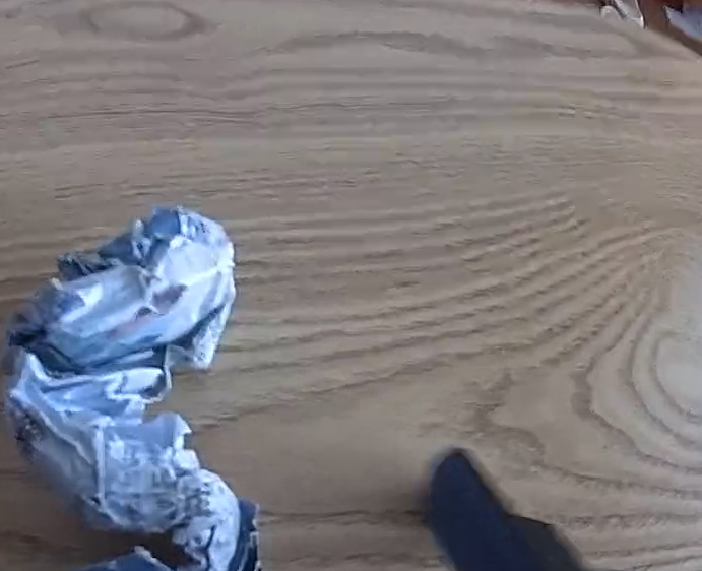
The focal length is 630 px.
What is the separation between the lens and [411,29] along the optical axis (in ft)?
0.786

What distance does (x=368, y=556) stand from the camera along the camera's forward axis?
0.378 feet

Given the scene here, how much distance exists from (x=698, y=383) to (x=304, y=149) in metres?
0.136

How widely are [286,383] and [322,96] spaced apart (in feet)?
0.348

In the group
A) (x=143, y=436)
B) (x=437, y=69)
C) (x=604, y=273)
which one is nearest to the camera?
(x=143, y=436)

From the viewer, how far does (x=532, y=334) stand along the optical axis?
0.157 meters

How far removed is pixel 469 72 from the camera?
22.8cm

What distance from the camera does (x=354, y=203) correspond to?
17.2 centimetres

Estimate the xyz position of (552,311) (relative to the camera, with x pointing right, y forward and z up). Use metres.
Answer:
(0.055, 0.163, -0.007)

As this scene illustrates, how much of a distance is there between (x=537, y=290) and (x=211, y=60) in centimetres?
13.0

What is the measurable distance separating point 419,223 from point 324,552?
93 mm

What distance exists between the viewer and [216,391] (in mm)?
129

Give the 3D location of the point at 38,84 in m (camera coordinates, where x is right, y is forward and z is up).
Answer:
(-0.100, 0.179, 0.068)

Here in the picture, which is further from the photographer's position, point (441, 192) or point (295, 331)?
point (441, 192)

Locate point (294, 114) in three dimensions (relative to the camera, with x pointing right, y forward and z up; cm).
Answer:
(-1.6, 19.1, 5.4)

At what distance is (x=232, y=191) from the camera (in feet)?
0.541

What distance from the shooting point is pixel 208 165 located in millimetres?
170

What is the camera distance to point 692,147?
23.9cm

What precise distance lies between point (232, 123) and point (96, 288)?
9.9 centimetres

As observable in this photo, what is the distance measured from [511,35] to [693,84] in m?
0.112

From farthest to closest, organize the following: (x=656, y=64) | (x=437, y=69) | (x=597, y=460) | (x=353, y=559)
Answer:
(x=656, y=64) → (x=437, y=69) → (x=597, y=460) → (x=353, y=559)

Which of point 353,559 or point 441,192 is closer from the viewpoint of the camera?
point 353,559

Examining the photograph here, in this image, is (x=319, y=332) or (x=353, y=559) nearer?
(x=353, y=559)
